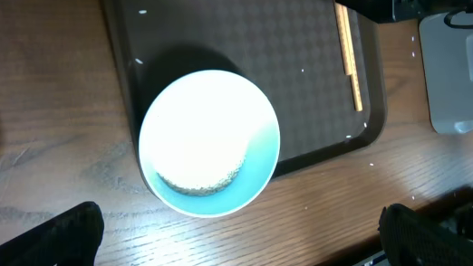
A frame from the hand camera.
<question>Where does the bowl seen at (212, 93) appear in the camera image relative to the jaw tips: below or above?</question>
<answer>above</answer>
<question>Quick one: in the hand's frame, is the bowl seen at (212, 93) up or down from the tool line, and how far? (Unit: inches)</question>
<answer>1.0 in down</answer>
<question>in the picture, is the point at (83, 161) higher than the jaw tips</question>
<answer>yes</answer>
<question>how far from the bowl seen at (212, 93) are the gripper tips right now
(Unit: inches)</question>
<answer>6.9 in</answer>
